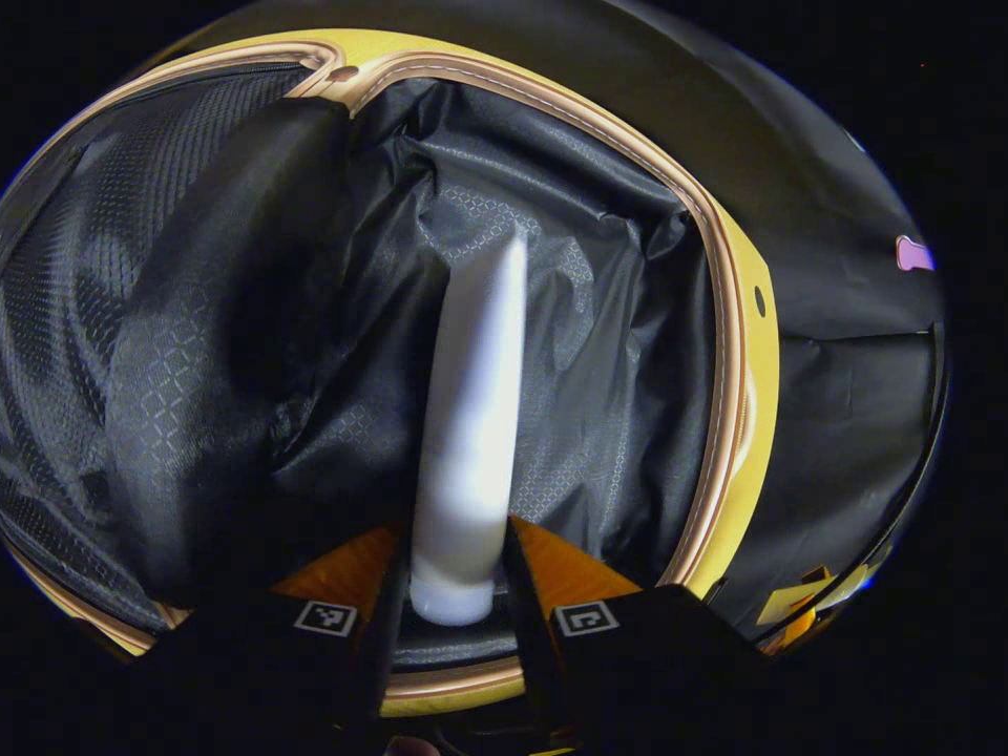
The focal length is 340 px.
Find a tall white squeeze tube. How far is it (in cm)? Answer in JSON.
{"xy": [468, 447], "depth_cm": 11.2}
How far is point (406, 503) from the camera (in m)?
0.13
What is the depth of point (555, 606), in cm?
7.3
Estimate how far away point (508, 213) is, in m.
0.15
